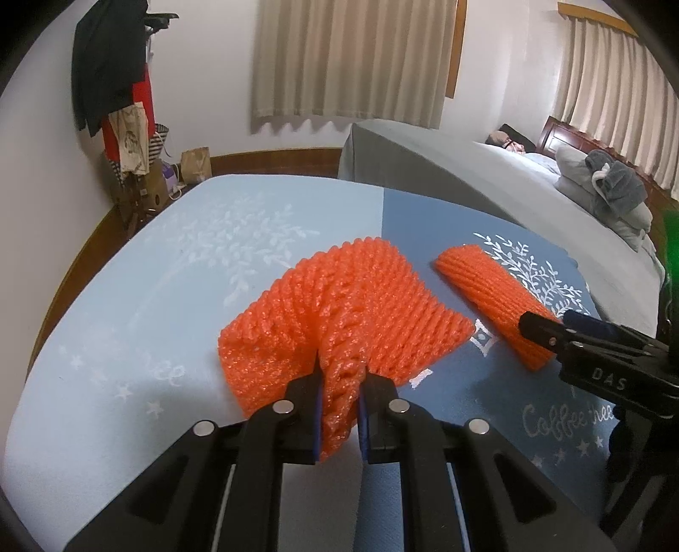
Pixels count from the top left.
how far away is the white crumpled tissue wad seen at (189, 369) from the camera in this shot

I don't see the white crumpled tissue wad anywhere in the frame.

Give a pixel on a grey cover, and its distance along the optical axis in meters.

(467, 170), 0.74 metres

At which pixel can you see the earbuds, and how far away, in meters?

I can't tell, because I don't see any earbuds.

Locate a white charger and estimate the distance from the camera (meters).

I can't answer that: there isn't a white charger in the photo.

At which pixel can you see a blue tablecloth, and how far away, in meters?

(127, 297), 0.16 metres

